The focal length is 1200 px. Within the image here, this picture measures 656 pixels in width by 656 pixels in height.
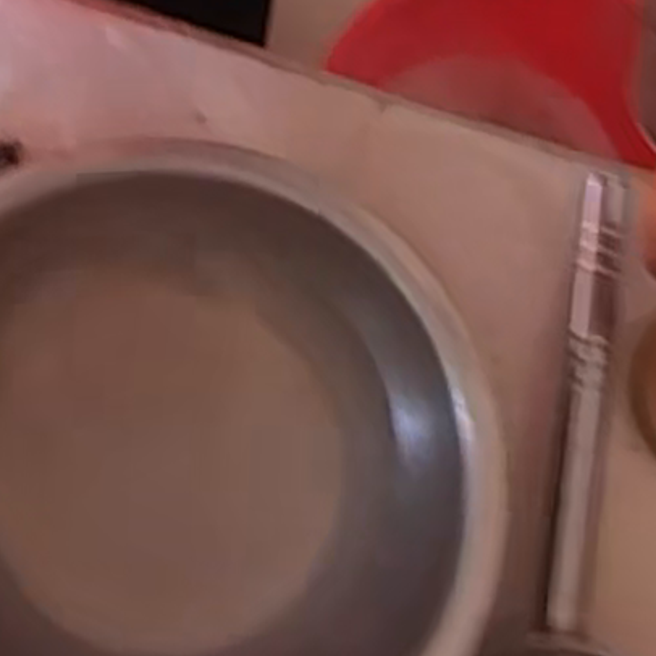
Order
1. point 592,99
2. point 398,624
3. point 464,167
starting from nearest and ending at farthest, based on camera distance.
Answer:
point 398,624 → point 464,167 → point 592,99

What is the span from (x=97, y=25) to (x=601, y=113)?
22.58 inches

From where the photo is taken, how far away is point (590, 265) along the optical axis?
645 mm

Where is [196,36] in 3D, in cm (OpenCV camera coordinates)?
(-7.5, -16.6, 67.4)

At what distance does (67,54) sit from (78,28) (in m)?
0.016

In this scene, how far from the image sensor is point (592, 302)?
645mm

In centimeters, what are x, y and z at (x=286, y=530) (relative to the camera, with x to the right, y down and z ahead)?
(-2.2, 10.6, 64.6)

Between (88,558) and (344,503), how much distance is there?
0.448 feet

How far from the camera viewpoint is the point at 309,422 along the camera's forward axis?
0.645m

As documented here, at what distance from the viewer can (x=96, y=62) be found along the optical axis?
0.667 metres

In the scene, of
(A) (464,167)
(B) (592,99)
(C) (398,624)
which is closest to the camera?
(C) (398,624)

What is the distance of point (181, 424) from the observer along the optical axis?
2.100 feet

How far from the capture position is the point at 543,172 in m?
0.682

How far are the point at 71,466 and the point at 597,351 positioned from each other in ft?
0.917

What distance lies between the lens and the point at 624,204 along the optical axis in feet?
2.128

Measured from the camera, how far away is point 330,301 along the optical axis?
0.638 m

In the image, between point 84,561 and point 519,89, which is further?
point 519,89

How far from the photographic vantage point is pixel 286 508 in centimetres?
64.6

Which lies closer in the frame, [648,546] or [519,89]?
[648,546]

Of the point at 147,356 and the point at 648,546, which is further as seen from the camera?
the point at 648,546

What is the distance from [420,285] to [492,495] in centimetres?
10.5

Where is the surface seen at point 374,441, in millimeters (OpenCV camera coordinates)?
(24, 59, 643)

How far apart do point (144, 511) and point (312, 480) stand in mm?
90
